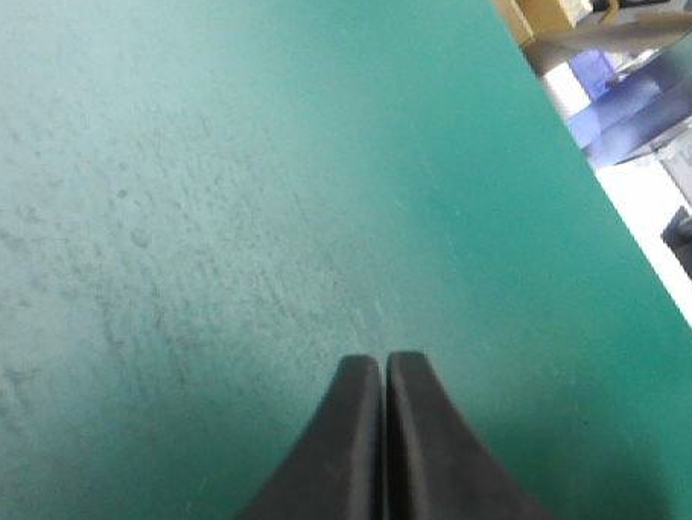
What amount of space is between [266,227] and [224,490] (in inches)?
5.80

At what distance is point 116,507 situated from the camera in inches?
11.63

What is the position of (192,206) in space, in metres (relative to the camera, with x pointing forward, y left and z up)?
(0.393, 0.079, 0.028)

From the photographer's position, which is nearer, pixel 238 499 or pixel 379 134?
pixel 238 499

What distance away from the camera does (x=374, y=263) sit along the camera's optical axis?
1.556ft

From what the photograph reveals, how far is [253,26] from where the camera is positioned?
503 millimetres

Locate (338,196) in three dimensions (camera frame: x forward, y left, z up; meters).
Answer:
(0.478, 0.005, 0.040)

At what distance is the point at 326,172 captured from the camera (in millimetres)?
482

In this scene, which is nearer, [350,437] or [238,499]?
[350,437]

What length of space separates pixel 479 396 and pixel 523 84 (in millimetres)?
473

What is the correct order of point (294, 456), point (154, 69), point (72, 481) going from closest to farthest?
point (294, 456) < point (72, 481) < point (154, 69)

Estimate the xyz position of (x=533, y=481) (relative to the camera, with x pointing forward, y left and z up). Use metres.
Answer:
(0.482, -0.118, -0.139)

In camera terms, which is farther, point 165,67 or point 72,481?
point 165,67

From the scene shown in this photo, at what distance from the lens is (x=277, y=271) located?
16.14 inches

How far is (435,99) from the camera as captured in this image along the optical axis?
65.4 cm

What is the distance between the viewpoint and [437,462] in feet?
0.278

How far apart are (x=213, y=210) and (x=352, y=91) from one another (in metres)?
0.198

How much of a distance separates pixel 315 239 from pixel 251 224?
1.81 inches

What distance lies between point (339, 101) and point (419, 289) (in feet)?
0.492

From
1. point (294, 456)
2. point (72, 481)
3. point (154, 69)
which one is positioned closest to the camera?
point (294, 456)

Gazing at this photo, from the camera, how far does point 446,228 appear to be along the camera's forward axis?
560mm

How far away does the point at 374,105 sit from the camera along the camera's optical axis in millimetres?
570

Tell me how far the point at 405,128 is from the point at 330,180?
0.132 metres
